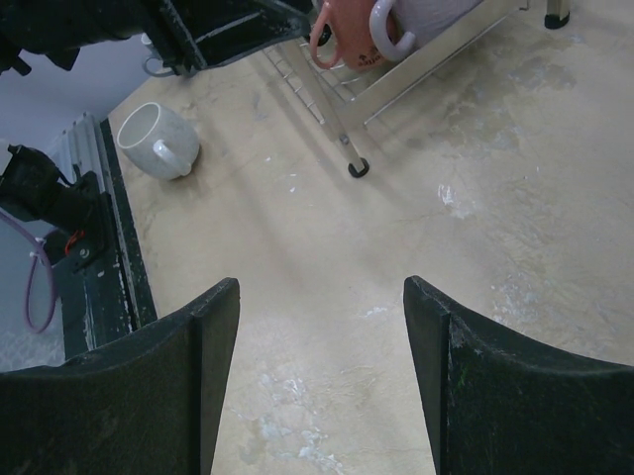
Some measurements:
**Question:** Loading items starting from the right side of the image, is the mug at pixel (157, 139) loaded after or before the cup at pixel (347, 17)?
**Answer:** after

**Question:** In the camera image, which way should you not move to go from the mug at pixel (157, 139) toward the cup at pixel (347, 17), left or right?
**Answer:** left

